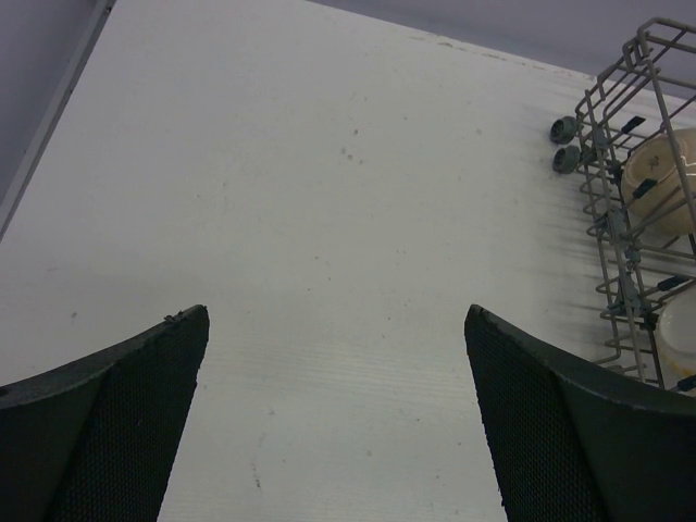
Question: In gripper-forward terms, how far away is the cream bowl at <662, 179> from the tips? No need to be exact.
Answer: 26 centimeters.

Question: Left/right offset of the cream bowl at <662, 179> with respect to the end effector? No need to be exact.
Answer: Right: 32 centimeters.

